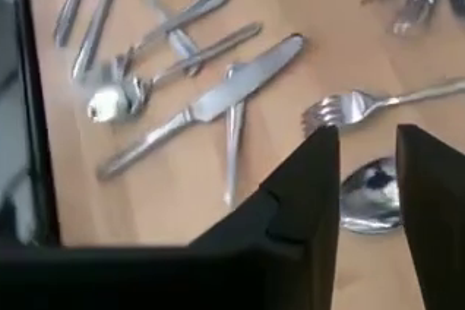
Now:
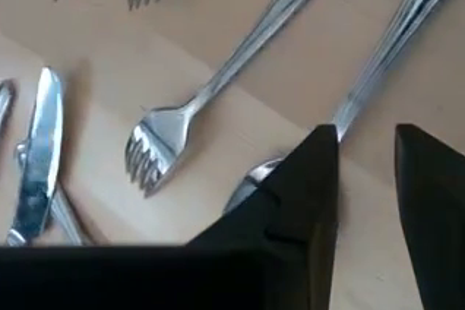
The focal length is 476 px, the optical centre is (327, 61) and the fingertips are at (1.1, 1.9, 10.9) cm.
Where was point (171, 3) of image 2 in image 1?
[405, 42]
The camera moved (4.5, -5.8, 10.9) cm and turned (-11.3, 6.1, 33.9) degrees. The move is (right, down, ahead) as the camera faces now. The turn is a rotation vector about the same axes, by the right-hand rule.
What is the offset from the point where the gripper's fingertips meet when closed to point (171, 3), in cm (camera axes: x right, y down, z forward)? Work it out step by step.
Match in image 1: (405, 42)
Lens distortion: small
With the camera's turn undone = (405, 42) rotated by (11.3, -6.1, -33.9) degrees = (306, -75)
Disparity in x = 306 − 171 = 135 px
Pixels from centre = 306 − 327 = -21 px
Depth = (focal length × move right − pixels from centre × move ahead) ÷ disparity = (476 × 4.5 − (-21) × 10.9) ÷ 135 = (2142 − (-228.9)) ÷ 135 = 2370.9 ÷ 135 = 17.6 cm
Right of the camera = (x − centre x) × depth ÷ focal length = (171 − 327) × 17.6 ÷ 476 = -5.8 cm
Down from the camera = (y − centre y) × depth ÷ focal length = (3 − 61) × 17.6 ÷ 476 = -2.1 cm
Offset = (right, down, depth) − fingertips = (-5.8, -2.1, 17.6) − (1.1, 1.9, 10.9) = (-6.9, -4.0, 6.7) cm
Between the fingers? no
